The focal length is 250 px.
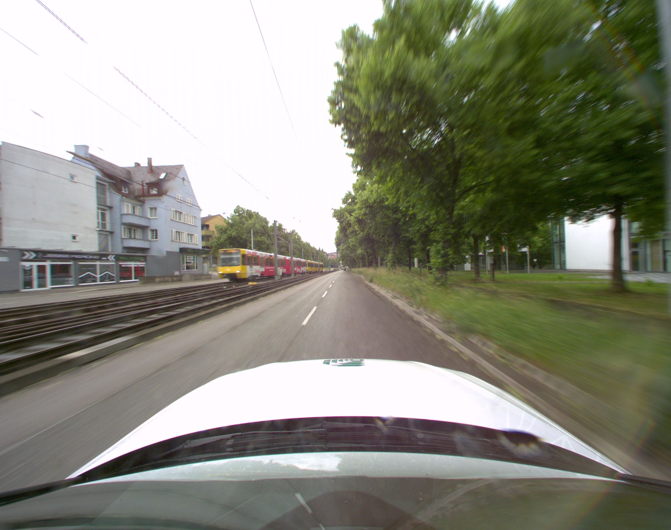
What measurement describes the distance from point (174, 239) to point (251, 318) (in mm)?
36507

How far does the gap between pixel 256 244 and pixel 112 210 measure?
33.7 m

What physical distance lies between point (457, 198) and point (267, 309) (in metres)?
8.30

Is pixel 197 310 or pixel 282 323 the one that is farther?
pixel 197 310

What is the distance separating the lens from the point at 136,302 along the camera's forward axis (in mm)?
11857

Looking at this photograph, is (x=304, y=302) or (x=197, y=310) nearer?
(x=197, y=310)

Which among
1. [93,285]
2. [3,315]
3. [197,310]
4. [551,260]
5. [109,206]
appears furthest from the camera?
[551,260]

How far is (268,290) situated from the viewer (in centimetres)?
1651

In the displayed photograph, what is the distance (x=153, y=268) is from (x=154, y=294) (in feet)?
72.9

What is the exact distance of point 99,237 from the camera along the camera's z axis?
30131mm

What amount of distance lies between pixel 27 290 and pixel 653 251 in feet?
190

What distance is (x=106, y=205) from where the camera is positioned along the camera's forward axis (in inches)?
1229

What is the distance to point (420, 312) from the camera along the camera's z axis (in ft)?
24.1

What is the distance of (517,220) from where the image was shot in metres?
16.7

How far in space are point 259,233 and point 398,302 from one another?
199 feet

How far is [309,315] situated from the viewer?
7.79 metres

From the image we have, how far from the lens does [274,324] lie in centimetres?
672

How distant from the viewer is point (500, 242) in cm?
2137

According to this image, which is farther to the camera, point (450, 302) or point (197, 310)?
point (197, 310)

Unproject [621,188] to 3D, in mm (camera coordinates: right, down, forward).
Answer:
(7711, -2037, 6886)

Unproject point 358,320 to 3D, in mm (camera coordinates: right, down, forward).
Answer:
(499, 1558, 6999)

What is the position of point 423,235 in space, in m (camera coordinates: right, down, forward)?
(6.82, -2.24, 20.48)

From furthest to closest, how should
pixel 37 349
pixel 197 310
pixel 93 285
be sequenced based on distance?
pixel 93 285 → pixel 197 310 → pixel 37 349
